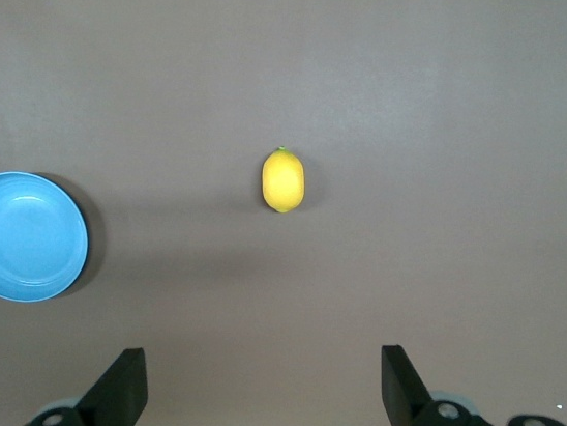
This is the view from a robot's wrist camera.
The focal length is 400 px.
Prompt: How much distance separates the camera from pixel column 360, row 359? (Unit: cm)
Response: ~65 centimetres

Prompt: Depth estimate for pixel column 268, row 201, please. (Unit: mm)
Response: ~569 millimetres

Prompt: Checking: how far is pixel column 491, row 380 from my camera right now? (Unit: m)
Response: ~0.65 metres

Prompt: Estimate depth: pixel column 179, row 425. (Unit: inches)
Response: ~27 inches

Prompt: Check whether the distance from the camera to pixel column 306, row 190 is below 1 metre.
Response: Yes

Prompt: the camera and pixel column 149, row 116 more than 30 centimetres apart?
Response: Yes

